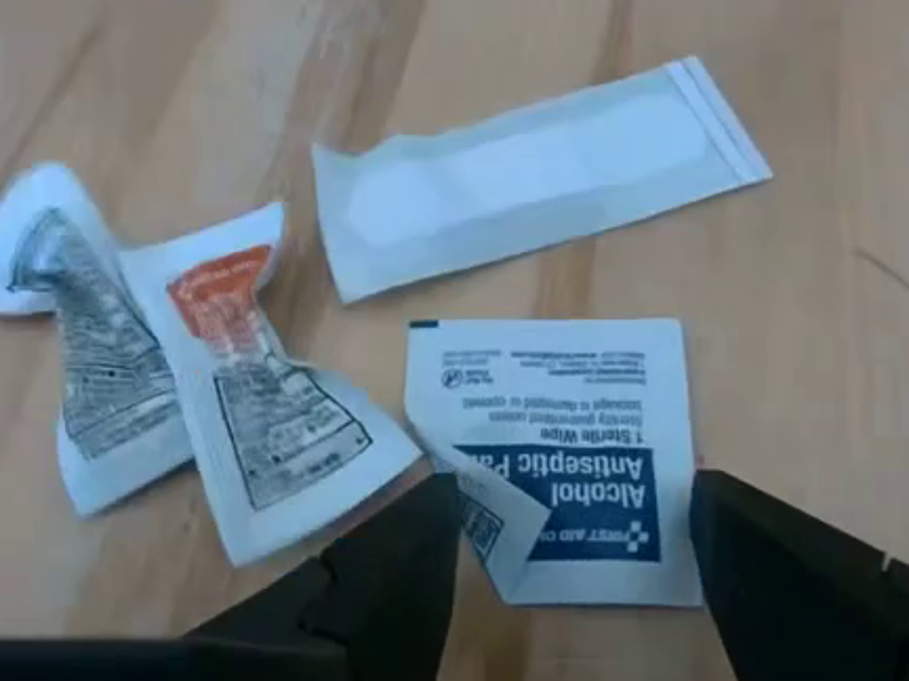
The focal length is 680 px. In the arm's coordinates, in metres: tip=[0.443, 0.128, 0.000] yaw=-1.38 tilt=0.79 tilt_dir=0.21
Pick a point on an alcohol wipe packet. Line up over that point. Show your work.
Alcohol wipe packet: pixel (554, 455)
Going straight down, the gripper lands at: (572, 499)
Gap right in the image: about -0.004 m
Gap up in the image: about 0.008 m
Image right, in the arm's axes = (cos(yaw), sin(yaw)) = (cos(-1.38), sin(-1.38)) = (0.190, -0.982)
Image up, in the arm's axes = (-sin(yaw), cos(yaw)) = (0.982, 0.190)
Move = gap right * image right + gap up * image up = -0.004 * (0.190, -0.982) + 0.008 * (0.982, 0.190) = (0.007, 0.005) m
Target = tip + move = (0.443, 0.128) + (0.007, 0.005) = (0.450, 0.133) m
Distance to move = sqrt(0.007^2 + 0.005^2) = 0.009 m
Lined up to begin with (within 0.02 m)? 0.009 < 0.02, so yes
